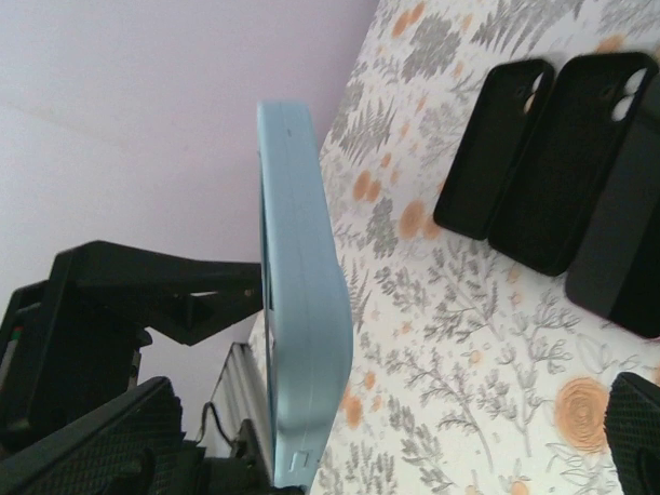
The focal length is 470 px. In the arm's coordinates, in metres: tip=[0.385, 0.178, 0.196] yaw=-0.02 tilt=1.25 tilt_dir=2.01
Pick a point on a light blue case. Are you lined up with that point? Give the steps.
Light blue case: pixel (305, 303)
Spot straight below the gripper: (398, 404)
Offset right in the image ≈ 0.010 m (measured in the arm's xy plane; from this camera angle, the point appears left of the landing spot)
Offset up in the image ≈ 0.011 m
Image right, in the arm's axes = (cos(yaw), sin(yaw)) = (cos(-0.02), sin(-0.02)) = (1.000, -0.020)
Image up, in the arm's axes = (-sin(yaw), cos(yaw)) = (0.020, 1.000)
Move = offset right · image right + offset up · image up = 0.010 · (1.000, -0.020) + 0.011 · (0.020, 1.000) = (0.010, 0.011) m
Goal = tip + move = (0.385, 0.178) + (0.010, 0.011) = (0.395, 0.189) m
Distance to move = √(0.010² + 0.011²) = 0.015 m
Lined up (within 0.02 m)? 0.015 < 0.02, so yes
